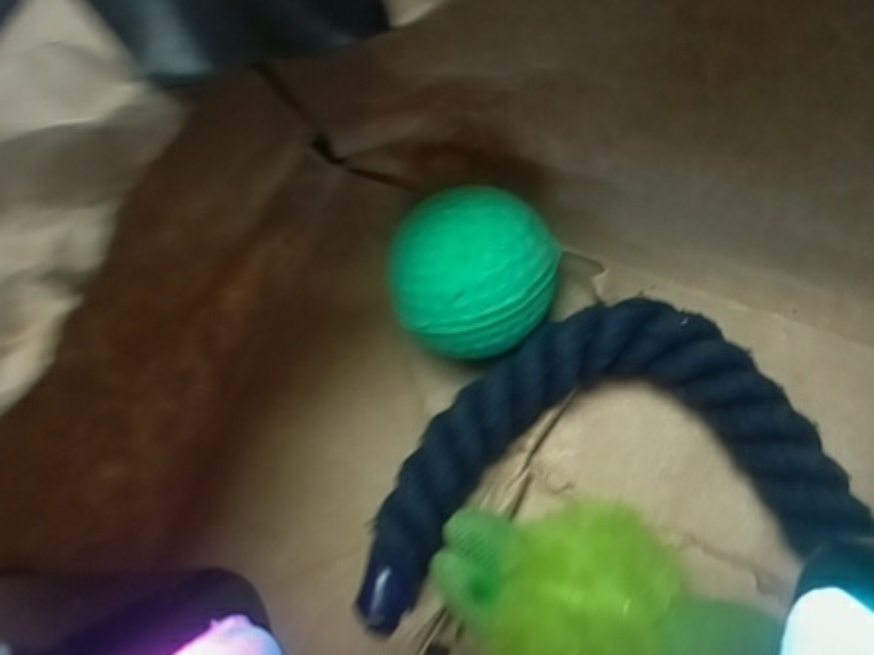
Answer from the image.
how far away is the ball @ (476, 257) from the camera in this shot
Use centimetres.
~14.2 centimetres

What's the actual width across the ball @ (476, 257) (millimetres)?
~38 millimetres

